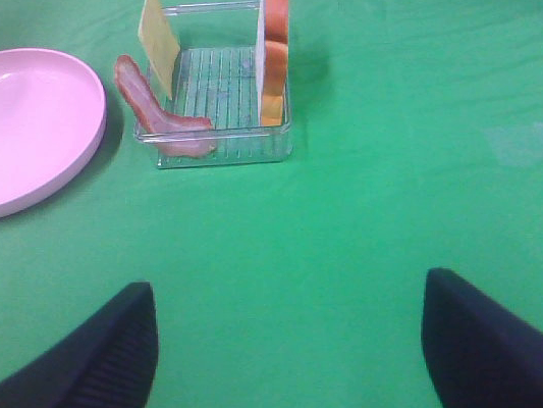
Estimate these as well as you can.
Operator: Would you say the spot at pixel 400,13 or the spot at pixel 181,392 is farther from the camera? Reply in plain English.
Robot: The spot at pixel 400,13.
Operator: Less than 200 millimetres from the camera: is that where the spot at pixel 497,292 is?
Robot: no
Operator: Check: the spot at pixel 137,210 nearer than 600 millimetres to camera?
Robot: yes
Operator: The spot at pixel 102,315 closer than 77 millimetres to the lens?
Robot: no
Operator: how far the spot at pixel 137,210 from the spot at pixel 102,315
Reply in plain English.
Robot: It comes to 348 millimetres.
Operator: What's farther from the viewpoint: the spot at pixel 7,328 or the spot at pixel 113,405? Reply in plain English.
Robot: The spot at pixel 7,328 is deeper.
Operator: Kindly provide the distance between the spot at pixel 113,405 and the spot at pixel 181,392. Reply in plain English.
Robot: Best guess: 271 millimetres.
